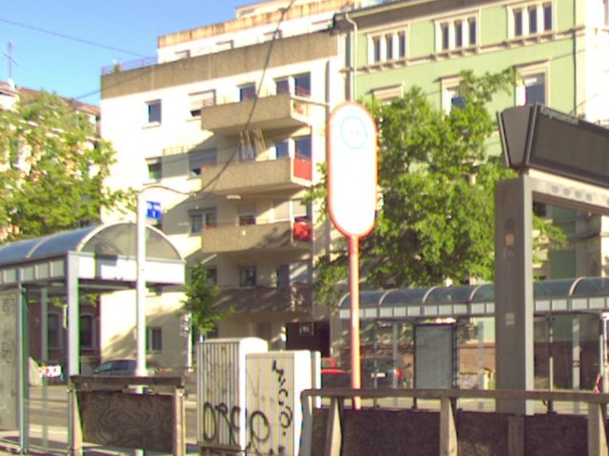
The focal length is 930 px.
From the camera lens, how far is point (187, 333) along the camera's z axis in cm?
3854

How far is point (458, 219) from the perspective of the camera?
97.9 ft

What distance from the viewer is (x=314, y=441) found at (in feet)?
28.3

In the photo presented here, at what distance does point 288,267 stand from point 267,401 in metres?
33.9

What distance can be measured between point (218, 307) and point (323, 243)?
564cm

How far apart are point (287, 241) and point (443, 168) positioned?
10572mm

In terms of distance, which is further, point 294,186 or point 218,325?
point 218,325

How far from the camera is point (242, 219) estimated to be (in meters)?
44.9

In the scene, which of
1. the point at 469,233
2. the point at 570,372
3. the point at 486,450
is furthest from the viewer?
the point at 570,372

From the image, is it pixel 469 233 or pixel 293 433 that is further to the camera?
pixel 469 233

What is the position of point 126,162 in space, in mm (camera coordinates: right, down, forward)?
(-8699, -3105, 49590)

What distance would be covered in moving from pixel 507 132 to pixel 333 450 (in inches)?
123

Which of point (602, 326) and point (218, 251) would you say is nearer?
point (602, 326)

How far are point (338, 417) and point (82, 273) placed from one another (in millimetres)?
5103

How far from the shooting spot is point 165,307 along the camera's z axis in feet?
154

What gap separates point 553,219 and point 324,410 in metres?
28.5

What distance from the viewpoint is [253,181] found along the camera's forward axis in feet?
140

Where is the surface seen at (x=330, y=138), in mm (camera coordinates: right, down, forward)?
(260, -760, 8422)

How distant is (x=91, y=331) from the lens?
63691 mm

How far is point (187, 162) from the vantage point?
47.2 metres

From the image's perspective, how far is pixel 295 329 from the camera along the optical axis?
46513mm

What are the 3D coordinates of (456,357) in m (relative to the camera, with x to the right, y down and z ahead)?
(3.73, 3.04, 22.19)

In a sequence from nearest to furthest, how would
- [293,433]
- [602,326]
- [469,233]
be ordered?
[293,433], [602,326], [469,233]
